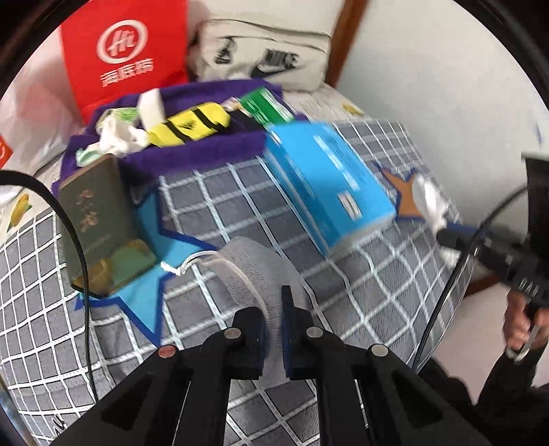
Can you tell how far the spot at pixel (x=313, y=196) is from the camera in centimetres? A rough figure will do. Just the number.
20
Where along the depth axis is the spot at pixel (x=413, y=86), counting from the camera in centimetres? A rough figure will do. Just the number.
37
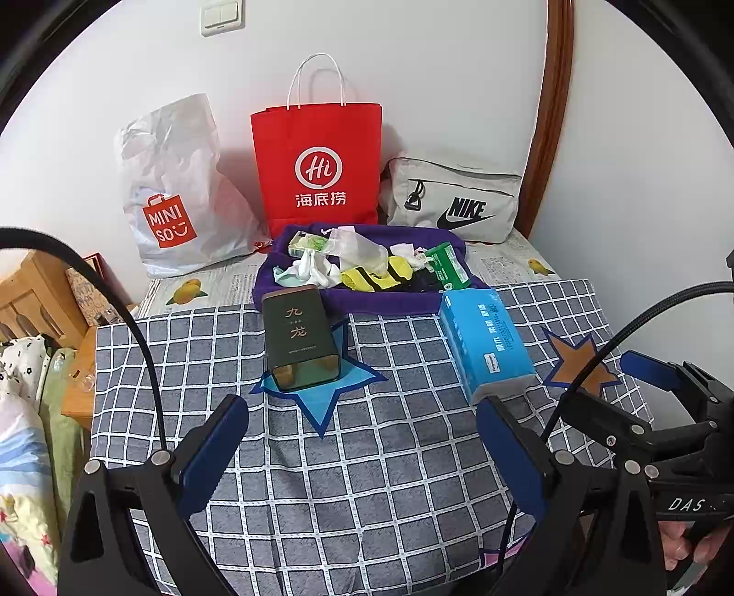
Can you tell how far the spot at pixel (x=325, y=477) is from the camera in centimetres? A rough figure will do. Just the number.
27
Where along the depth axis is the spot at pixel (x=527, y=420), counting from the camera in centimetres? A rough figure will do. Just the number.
31
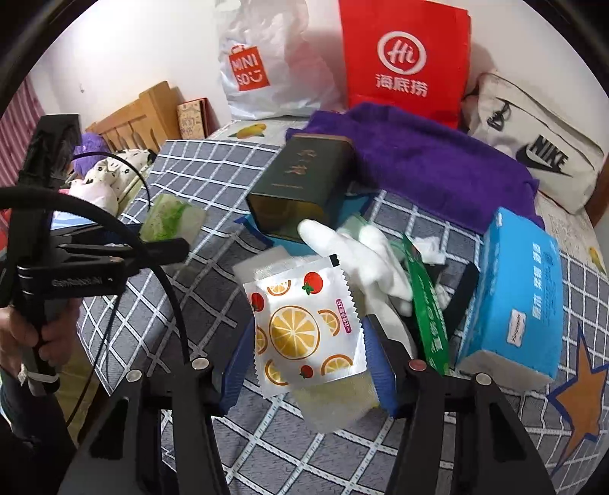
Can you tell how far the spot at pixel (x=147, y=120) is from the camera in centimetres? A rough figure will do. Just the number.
69
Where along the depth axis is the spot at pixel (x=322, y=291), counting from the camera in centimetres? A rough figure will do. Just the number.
12
